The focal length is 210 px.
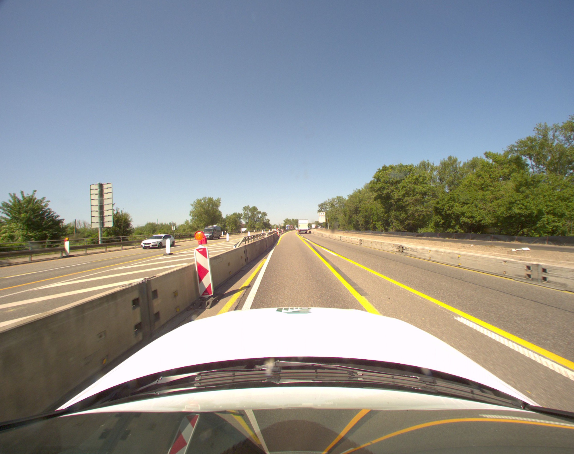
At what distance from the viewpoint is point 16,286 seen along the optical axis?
807 cm

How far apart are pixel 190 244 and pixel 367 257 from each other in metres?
24.9

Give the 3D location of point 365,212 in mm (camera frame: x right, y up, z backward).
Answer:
(14216, 2427, -40834)

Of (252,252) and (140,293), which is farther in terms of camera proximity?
(252,252)

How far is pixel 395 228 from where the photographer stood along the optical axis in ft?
108

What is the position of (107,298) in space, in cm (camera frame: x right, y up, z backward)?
(-218, -85, -255)

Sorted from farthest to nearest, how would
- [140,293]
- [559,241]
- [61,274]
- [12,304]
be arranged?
1. [559,241]
2. [61,274]
3. [12,304]
4. [140,293]

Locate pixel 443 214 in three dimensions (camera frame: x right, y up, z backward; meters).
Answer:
(15.33, 1.07, -21.63)

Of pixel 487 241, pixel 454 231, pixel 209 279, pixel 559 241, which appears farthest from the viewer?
pixel 454 231

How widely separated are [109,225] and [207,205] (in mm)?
37094

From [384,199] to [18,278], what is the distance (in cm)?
3842

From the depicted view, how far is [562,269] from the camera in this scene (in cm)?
481

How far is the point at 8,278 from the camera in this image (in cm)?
944

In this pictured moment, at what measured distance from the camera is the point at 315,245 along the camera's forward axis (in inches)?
718

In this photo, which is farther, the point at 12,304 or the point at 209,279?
the point at 12,304

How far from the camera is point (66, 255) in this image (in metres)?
18.3

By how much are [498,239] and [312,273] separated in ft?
55.7

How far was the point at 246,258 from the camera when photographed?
9.05m

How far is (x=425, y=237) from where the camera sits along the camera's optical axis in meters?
22.4

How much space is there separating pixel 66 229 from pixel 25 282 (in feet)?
67.0

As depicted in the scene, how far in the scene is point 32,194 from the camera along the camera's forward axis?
2128 centimetres

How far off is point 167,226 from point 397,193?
40205mm

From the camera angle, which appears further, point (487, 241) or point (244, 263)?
point (487, 241)
